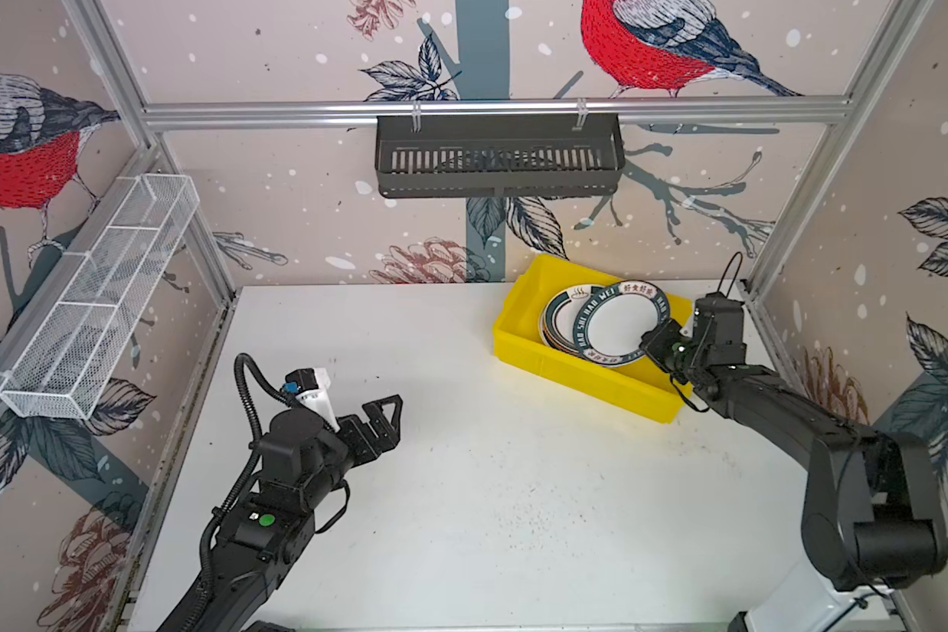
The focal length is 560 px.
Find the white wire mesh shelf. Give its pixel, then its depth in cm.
(57, 357), 72.7 cm
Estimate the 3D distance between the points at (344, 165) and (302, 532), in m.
0.701
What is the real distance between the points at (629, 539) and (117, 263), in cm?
90.3
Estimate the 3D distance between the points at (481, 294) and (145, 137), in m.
0.718
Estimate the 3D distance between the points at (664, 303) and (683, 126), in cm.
33.4
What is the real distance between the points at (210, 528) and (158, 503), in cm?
49.1
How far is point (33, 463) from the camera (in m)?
0.738
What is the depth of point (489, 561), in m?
0.867
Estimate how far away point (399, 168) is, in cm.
96.3
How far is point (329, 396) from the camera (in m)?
0.727
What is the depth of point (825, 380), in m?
1.045
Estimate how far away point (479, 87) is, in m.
0.972
